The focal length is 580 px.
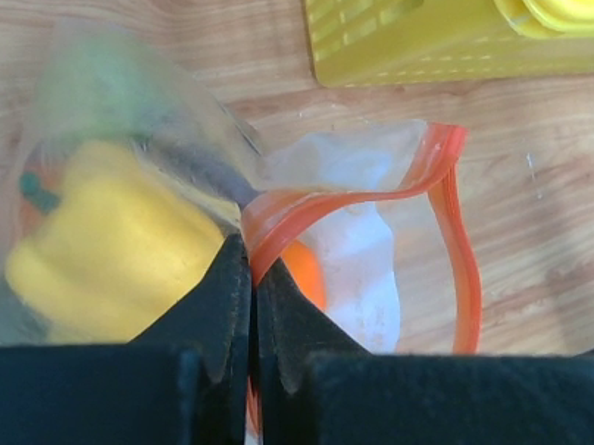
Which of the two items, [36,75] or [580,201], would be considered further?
[580,201]

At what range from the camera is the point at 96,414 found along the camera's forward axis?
0.032 m

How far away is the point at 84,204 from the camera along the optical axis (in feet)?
0.674

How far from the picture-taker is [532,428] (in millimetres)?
34

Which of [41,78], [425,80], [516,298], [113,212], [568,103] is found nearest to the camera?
[113,212]

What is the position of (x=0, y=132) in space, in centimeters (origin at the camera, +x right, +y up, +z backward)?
(-18.5, 5.6, -34.1)

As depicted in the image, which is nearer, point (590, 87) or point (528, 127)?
point (528, 127)

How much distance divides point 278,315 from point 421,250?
0.388 meters

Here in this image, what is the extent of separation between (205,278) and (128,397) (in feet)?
0.263

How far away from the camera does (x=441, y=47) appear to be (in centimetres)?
29.3

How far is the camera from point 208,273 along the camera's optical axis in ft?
0.382

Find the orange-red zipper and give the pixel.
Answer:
(455, 251)

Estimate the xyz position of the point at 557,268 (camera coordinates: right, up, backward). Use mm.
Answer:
(232, -40, -531)

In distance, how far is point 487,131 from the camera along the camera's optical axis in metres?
0.503

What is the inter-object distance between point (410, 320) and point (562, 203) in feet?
0.634

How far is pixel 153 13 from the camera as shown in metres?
0.384

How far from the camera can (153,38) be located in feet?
1.258

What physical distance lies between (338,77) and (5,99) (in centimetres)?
22.2
